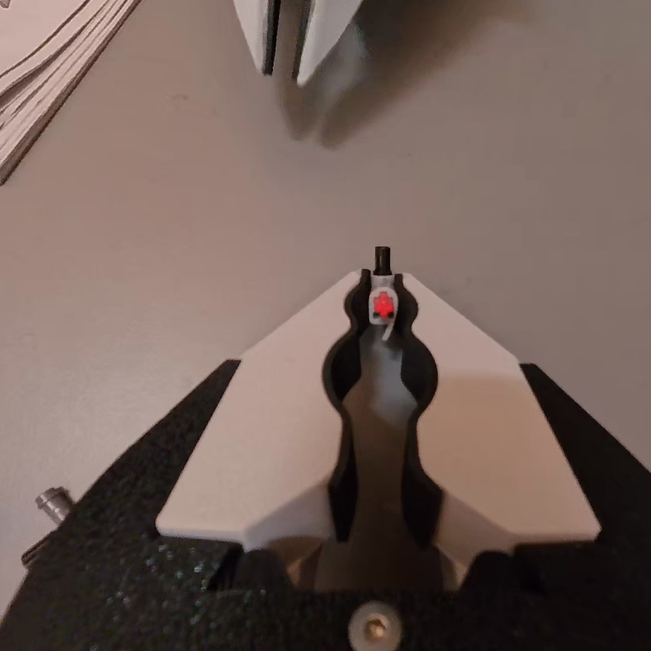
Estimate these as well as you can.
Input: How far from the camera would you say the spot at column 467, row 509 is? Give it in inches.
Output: It's roughly 2.6 in from the lens.
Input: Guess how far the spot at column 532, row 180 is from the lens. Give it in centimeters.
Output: The spot at column 532, row 180 sits about 16.9 cm away.
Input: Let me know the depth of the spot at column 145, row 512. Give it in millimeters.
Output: 70 mm or so.
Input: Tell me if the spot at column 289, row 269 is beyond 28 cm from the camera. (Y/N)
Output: N.
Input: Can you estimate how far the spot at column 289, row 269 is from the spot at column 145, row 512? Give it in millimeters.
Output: roughly 96 mm
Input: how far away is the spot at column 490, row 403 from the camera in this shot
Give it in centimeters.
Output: Around 8.3 cm.
